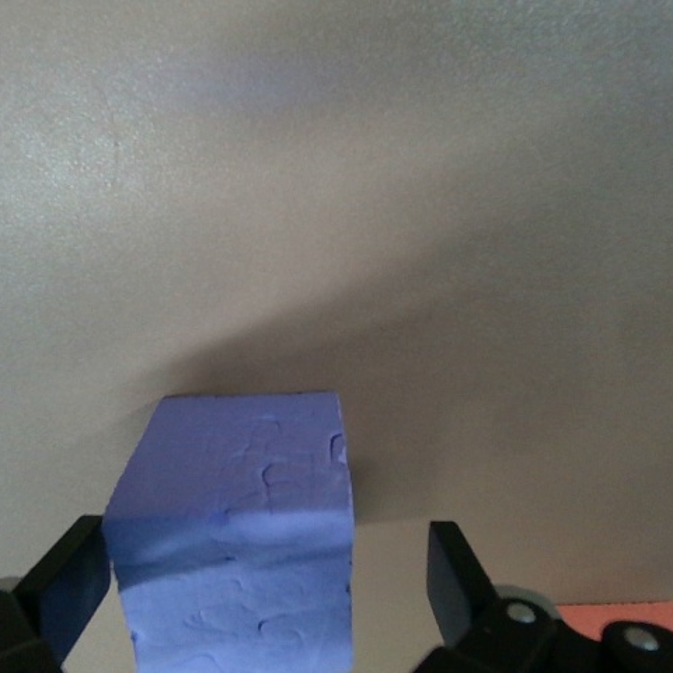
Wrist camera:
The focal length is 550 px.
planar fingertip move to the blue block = left 1cm; up 2cm
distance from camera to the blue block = 13cm
